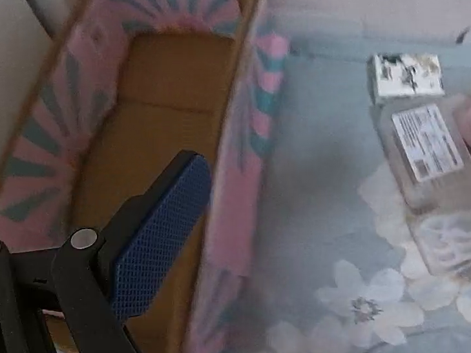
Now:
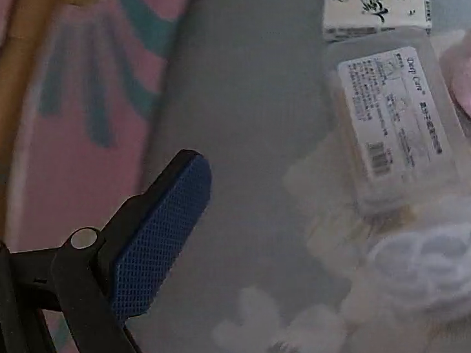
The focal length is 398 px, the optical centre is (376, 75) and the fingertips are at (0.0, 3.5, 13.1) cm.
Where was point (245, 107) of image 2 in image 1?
[330, 147]
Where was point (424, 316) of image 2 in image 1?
[454, 271]
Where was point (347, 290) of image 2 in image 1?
[404, 256]
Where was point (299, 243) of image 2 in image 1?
[371, 229]
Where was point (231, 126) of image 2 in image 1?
[321, 159]
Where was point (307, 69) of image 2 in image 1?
[368, 121]
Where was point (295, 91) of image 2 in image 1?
[362, 136]
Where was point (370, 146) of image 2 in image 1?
[416, 161]
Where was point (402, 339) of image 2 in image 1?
[442, 288]
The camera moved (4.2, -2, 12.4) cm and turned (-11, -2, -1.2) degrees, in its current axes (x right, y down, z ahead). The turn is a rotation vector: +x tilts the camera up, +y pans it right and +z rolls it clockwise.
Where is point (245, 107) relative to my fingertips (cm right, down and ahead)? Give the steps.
Same point in image 1: (330, 147)
Lens distortion: small
Without the rotation = (330, 147) rotated by (11, 2, 1.2) degrees = (344, 69)
Disparity in x = 344 - 245 = 99 px
Pixels from centre = 344 - 376 = -32 px
Depth = (focal length * move right - pixels from centre * move ahead) / disparity = (398 * 4.2 - (-32) * 12.4) / 99 = (1671.6 - (-396.8)) / 99 = 2068.4 / 99 = 20.9 cm
Right of the camera ~ -7.2 cm
Down from the camera ~ 1.8 cm
From the fingertips = (right, down, depth) - fingertips = (-7.2, 1.8, 20.9) - (0.0, 3.5, 13.1) = (-7.2, -1.7, 7.8) cm
Would the fingertips close on that exact spot? no
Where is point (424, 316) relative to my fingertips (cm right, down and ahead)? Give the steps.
Same point in image 1: (454, 271)
Lens distortion: large, but it has little effect on this depth
Without the rotation = (454, 271) rotated by (11, 2, 1.2) degrees = (459, 186)
Disparity in y = 186 - 316 = -130 px
Pixels from centre = 186 - 75 = 111 px
Depth = (focal length * move down - pixels from centre * move ahead) / disparity = (398 * (-2) - 111 * 12.4) / (-130) = (-796 - 1376.4) / (-130) = -2172.4 / (-130) = 16.7 cm
Right of the camera ~ 2.3 cm
Down from the camera ~ 11.7 cm
From the fingertips = (right, down, depth) - fingertips = (2.3, 11.7, 16.7) - (0.0, 3.5, 13.1) = (2.3, 8.2, 3.6) cm
Would the fingertips close on that exact spot? no
